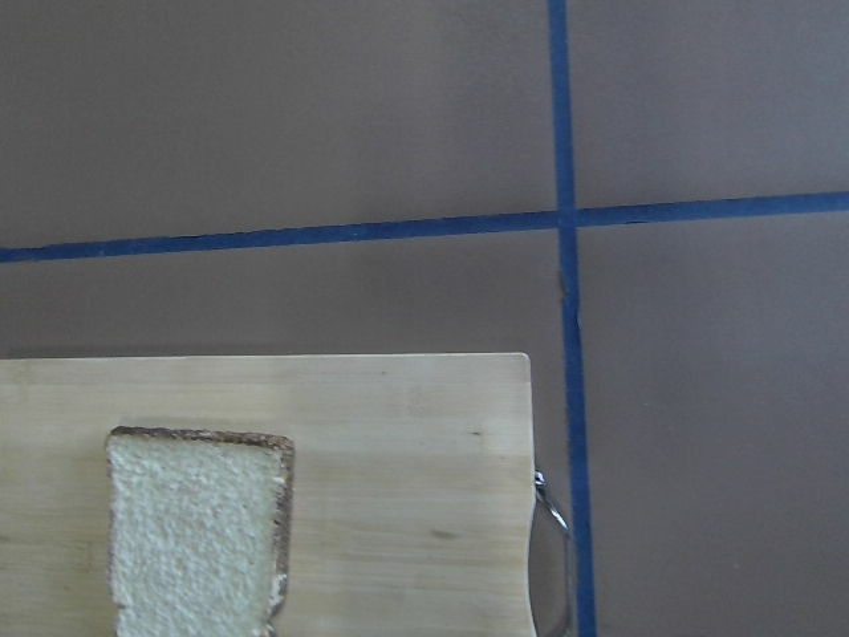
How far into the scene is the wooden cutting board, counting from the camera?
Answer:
13.5 inches
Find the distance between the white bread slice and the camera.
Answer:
13.9 inches
